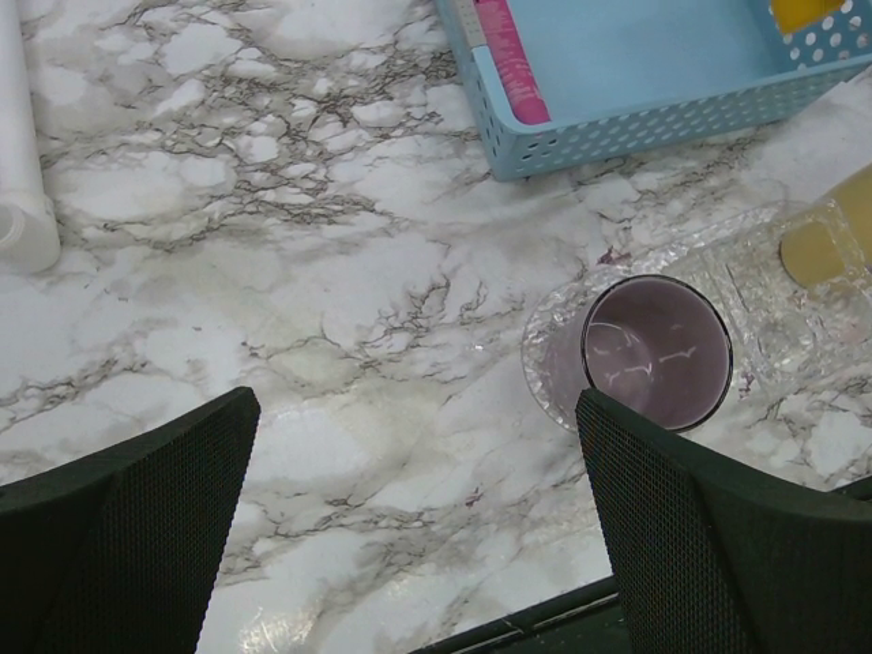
gripper to the pink tube at (495, 19): go left or go right?
[A] right [B] left
A
how far away is the pink tube at (495, 19) from the camera in this shot
[A] 417 millimetres [B] 232 millimetres
A
How far should the end effector advance along its axis to be level with the white pipe at (29, 228)?
[A] 844 millimetres [B] 173 millimetres [C] 497 millimetres [D] 293 millimetres
B
Can you tell me the distance from the gripper's fingers to the mauve cup at (649, 344)?
[A] 262 millimetres [B] 139 millimetres
A
Compared with the jaws, is the basket at (636, 75) on the left or the right?
[A] right [B] left
A
The white pipe at (29, 228), left or right of the fingertips, and how much?
[A] 242 millimetres right [B] 242 millimetres left
B
